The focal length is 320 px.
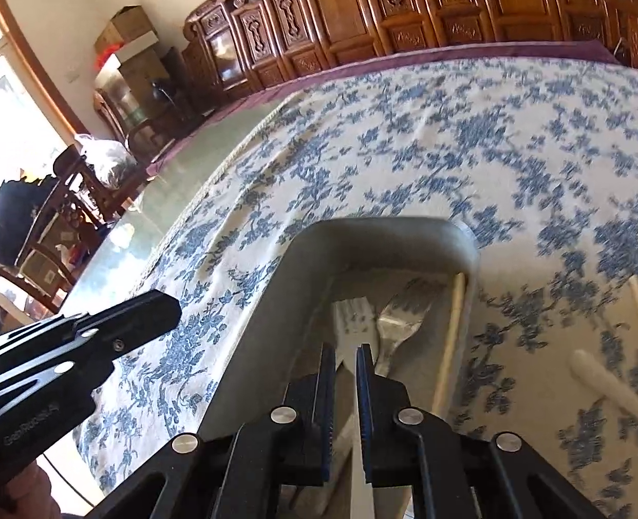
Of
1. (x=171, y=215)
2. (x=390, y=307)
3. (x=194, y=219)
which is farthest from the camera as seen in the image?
(x=171, y=215)

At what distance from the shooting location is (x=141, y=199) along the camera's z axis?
0.701 m

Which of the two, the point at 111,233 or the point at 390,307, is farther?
the point at 111,233

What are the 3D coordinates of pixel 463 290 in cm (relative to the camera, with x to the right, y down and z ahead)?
(9.3, 1.9, 18.8)

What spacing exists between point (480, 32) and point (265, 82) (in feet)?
3.396

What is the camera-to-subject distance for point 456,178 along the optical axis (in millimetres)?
266

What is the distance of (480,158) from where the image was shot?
268 mm

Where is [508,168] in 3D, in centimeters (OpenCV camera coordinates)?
(17.2, -8.6, 24.5)

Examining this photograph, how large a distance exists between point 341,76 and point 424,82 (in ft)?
2.342

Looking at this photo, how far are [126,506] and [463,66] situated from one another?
63.2cm

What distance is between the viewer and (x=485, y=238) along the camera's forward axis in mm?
212

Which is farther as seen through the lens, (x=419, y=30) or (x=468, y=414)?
(x=419, y=30)

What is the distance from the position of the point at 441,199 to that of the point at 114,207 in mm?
1414

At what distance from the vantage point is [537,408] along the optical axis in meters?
0.126

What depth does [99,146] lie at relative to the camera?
4.931ft

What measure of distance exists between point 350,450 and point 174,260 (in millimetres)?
337

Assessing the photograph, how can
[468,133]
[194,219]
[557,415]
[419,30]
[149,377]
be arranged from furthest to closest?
1. [419,30]
2. [194,219]
3. [468,133]
4. [149,377]
5. [557,415]

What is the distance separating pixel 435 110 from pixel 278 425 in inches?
16.08

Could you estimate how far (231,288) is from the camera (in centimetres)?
30.0

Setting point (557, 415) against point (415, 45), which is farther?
point (415, 45)

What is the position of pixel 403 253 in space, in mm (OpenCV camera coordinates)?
(57, -4, 208)

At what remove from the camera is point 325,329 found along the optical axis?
22.2 centimetres

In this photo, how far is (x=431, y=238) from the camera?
0.184 meters
